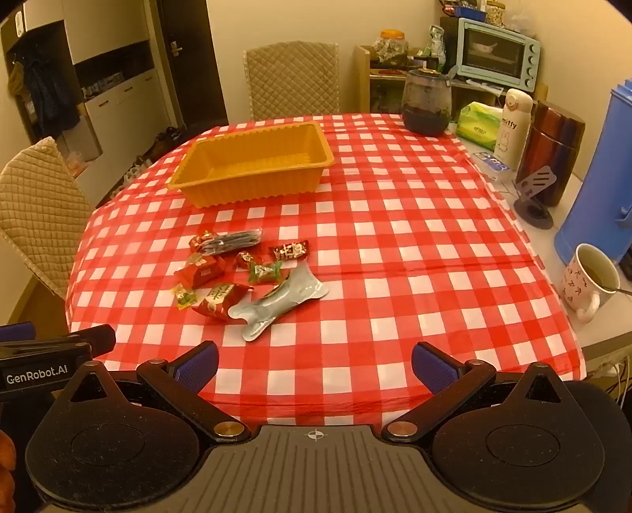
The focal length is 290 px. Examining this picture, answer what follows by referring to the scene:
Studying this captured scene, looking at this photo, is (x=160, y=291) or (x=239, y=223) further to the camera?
(x=239, y=223)

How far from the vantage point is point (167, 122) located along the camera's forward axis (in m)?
2.738

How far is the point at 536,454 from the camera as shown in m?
0.038

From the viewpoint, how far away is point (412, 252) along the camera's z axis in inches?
15.23

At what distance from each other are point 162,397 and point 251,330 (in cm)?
25.2

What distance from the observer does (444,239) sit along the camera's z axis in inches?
15.74

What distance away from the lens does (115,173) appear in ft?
6.668

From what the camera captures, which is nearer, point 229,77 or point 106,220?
point 106,220

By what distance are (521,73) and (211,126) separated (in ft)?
9.888

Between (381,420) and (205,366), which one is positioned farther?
(381,420)

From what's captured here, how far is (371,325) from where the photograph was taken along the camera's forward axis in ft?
1.047

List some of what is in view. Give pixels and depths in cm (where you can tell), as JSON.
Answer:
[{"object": "full mug", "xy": [590, 280]}, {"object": "dark jar", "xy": [427, 100], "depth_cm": 57.8}]

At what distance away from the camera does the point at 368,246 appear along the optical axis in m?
0.401

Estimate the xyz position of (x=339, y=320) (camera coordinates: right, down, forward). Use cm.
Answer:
(2.7, 5.3, 32.6)

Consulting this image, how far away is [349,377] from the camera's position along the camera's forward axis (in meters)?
0.280

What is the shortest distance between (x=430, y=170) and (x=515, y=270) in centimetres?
26.9

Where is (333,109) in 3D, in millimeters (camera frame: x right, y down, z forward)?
(87, -774, 1248)

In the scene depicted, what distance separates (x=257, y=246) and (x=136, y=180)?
0.453m
